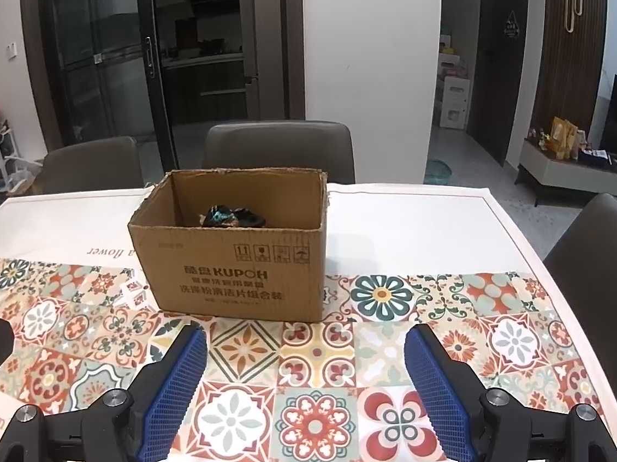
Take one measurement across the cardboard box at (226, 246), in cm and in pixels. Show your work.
True size ≈ 20.5 cm
Opposite edges: (225, 316), (228, 169)
Size in pixels = sqrt((228 - 225)^2 + (316 - 169)^2) = 147 px
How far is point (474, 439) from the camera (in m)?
0.06
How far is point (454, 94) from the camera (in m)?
3.11
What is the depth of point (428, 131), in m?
1.46
